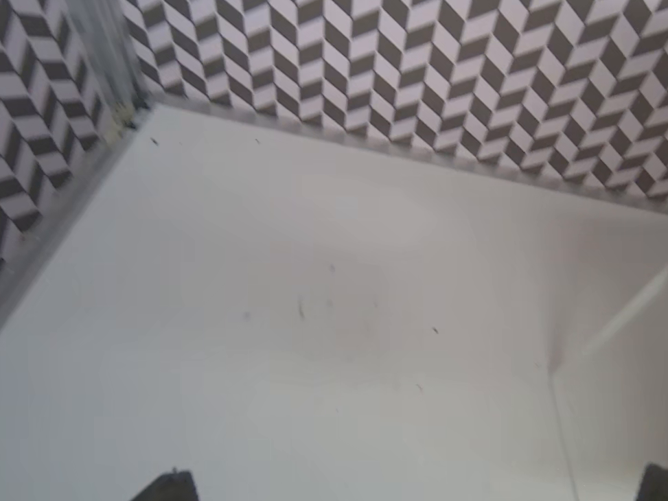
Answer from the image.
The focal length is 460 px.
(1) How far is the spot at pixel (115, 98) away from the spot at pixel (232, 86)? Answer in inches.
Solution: 5.0 inches
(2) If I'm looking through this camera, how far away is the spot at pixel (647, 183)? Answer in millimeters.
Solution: 463 millimeters
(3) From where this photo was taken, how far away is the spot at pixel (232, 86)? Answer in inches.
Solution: 19.5 inches
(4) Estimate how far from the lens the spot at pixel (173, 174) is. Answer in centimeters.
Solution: 45.0 centimeters
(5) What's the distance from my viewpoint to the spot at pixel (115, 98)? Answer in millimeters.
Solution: 513 millimeters
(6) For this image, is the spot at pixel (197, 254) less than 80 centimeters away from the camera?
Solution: yes
